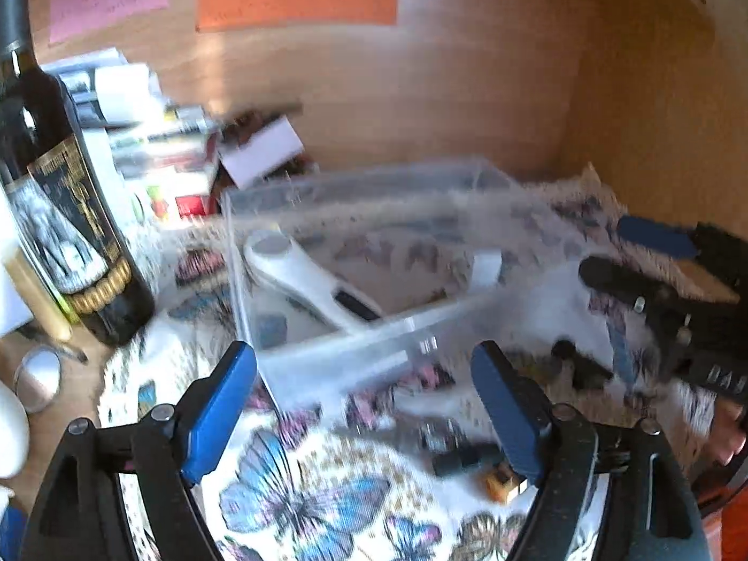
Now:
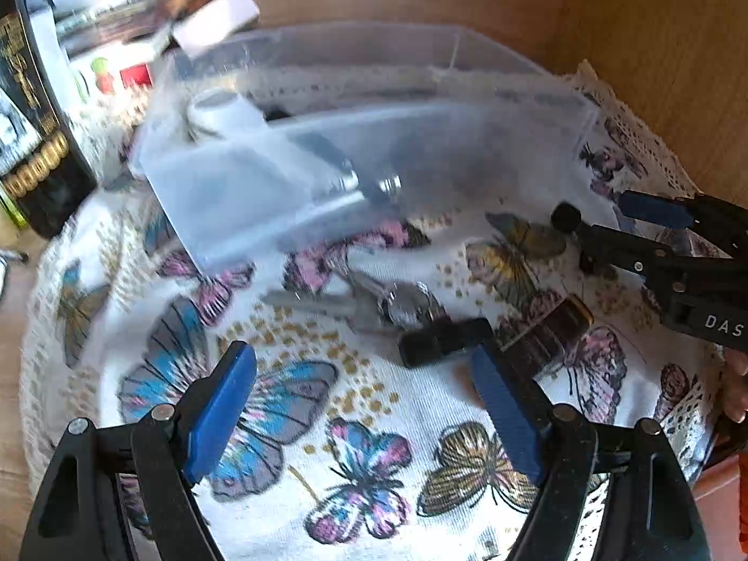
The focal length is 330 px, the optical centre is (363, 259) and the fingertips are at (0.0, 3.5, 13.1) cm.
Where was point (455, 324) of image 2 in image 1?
[472, 445]
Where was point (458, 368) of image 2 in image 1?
[474, 477]
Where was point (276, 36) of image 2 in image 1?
[322, 182]
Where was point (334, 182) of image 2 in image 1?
[382, 341]
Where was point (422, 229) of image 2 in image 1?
[448, 370]
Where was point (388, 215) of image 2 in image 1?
[425, 362]
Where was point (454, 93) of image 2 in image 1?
[474, 219]
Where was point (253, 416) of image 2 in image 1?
[330, 515]
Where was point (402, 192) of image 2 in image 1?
[437, 349]
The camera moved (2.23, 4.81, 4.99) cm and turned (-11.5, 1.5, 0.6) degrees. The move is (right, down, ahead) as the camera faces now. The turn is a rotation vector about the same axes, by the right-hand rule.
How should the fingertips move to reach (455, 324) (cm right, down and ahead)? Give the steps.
Same point in image 1: (472, 445)
Lens distortion: too large to triangulate
Depth ≈ 14.1 cm
Right of the camera ≈ 4.1 cm
Down from the camera ≈ 2.9 cm
Offset = (right, down, depth) − fingertips = (4.1, 2.9, 14.1) − (0.0, 3.5, 13.1) = (4.1, -0.6, 1.0) cm
Between the fingers? maybe
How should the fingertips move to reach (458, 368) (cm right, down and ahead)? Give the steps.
Same point in image 1: (474, 477)
Lens distortion: too large to triangulate
Depth ≈ 13.1 cm
Right of the camera ≈ 4.0 cm
Down from the camera ≈ 4.6 cm
Offset = (right, down, depth) − fingertips = (4.0, 4.6, 13.1) − (0.0, 3.5, 13.1) = (4.0, 1.1, 0.0) cm
Between the fingers? maybe
